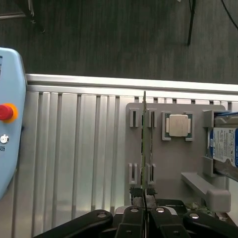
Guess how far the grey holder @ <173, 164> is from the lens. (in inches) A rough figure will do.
about 15 inches

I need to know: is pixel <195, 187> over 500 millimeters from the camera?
no

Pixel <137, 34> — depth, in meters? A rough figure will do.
about 1.25 meters

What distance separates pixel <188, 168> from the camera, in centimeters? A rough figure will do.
about 39 centimeters

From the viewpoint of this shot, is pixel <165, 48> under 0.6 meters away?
no

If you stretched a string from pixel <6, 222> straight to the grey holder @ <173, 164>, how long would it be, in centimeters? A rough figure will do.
about 36 centimeters

